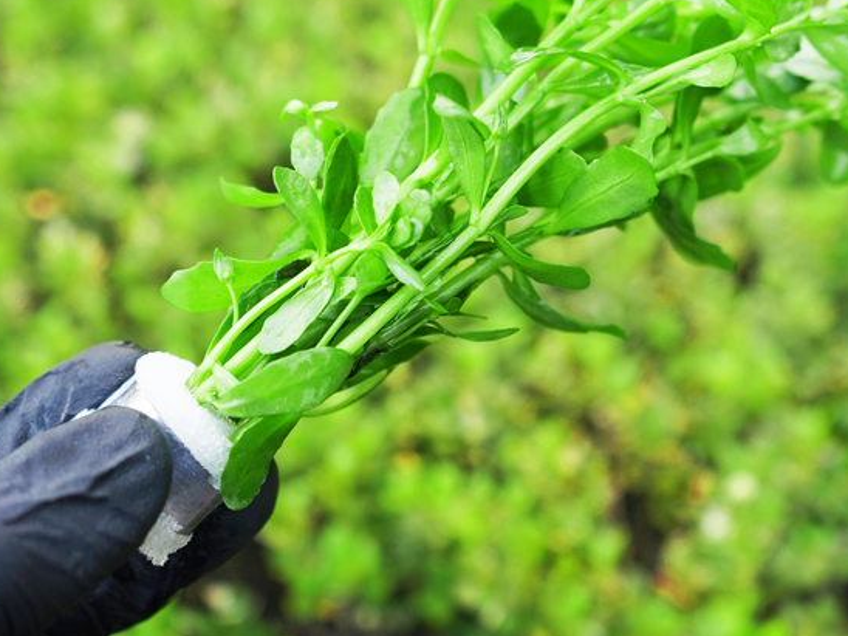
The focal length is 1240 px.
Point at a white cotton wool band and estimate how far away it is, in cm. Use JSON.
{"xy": [191, 435], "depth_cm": 16.8}
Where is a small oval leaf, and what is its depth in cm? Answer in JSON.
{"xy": [288, 384], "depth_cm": 15.4}
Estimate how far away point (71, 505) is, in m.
0.163
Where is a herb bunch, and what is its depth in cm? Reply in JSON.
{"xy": [534, 119], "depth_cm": 18.0}
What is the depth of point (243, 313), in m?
0.174
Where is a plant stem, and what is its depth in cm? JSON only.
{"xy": [540, 158], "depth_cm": 16.2}
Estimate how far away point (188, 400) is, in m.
0.168
